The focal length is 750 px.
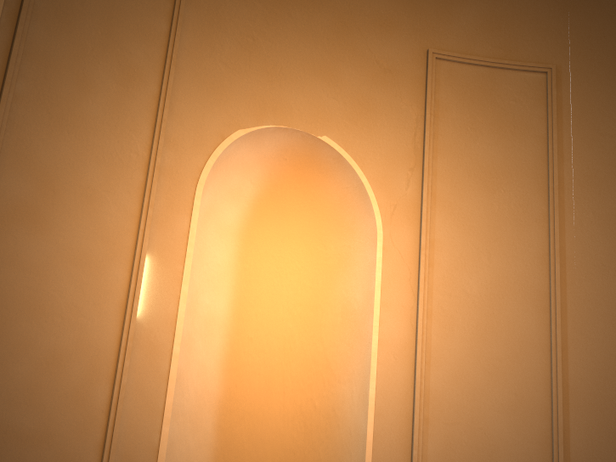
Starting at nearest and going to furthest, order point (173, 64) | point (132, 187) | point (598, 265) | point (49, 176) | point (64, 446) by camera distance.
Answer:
point (64, 446), point (49, 176), point (132, 187), point (173, 64), point (598, 265)

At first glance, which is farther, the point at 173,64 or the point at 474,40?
the point at 474,40

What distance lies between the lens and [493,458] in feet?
11.2

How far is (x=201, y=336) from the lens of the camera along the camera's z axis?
3594mm

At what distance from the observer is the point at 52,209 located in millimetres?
2943

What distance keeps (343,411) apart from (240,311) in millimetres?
725

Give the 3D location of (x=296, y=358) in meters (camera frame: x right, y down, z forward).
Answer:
(-0.06, 0.64, 3.77)

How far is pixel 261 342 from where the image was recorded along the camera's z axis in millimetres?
3789

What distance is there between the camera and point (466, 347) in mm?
3595

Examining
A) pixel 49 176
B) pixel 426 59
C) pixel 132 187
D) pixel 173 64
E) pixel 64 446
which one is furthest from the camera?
pixel 426 59

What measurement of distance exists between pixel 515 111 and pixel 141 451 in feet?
8.48

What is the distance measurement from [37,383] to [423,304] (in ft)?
5.88

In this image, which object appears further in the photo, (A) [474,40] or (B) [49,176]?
(A) [474,40]

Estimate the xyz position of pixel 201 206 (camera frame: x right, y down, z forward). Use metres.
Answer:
(-0.51, -0.12, 3.64)

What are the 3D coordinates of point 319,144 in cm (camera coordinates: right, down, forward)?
(5, -43, 380)

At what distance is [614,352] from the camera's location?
361cm

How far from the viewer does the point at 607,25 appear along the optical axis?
14.0 ft

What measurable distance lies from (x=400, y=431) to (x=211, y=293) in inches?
44.2

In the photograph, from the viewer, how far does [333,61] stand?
3.93 m

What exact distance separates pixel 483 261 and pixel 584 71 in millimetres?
1261

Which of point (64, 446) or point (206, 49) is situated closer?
point (64, 446)

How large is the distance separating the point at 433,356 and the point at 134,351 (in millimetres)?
1408

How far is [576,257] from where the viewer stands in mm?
3789
